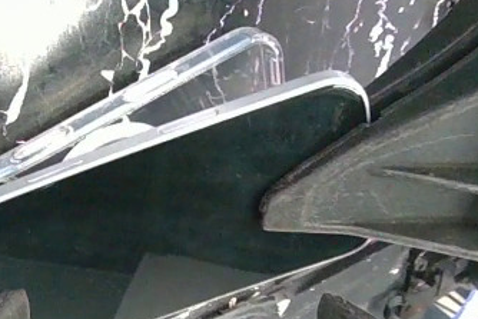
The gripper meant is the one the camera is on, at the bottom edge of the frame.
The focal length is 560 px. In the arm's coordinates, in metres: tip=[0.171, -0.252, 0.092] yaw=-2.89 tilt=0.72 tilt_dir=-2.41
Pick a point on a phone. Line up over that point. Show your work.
Phone: pixel (139, 229)
Going straight down, the gripper lands at: (92, 240)
Offset right in the picture ≈ 0.014 m
Offset up in the picture ≈ 0.002 m
Picture right, in the arm's axes = (cos(yaw), sin(yaw)) = (cos(-2.89), sin(-2.89)) = (-0.969, -0.249)
Picture up, in the arm's axes = (-sin(yaw), cos(yaw)) = (0.249, -0.969)
Move = offset right × picture right + offset up × picture up = 0.014 × (-0.969, -0.249) + 0.002 × (0.249, -0.969) = (-0.013, -0.005) m
Goal = tip + move = (0.171, -0.252) + (-0.013, -0.005) = (0.158, -0.257) m
Length of the move = √((-0.013)² + (-0.005)²) = 0.014 m
Lined up to begin with (within 0.02 m)? 0.014 < 0.02, so yes
